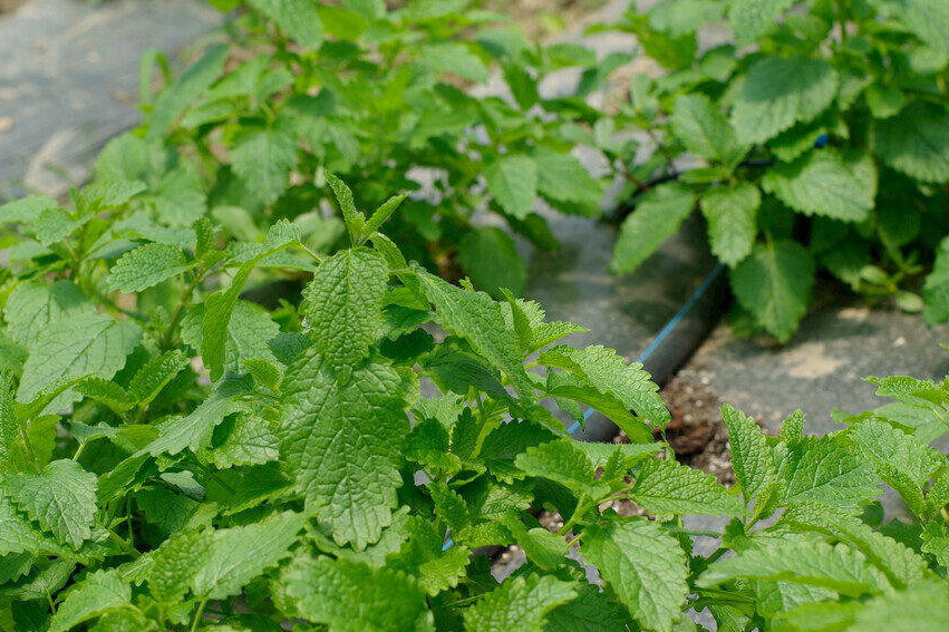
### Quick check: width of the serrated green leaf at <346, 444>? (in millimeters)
42 millimeters

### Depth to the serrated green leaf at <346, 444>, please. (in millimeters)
404 millimeters

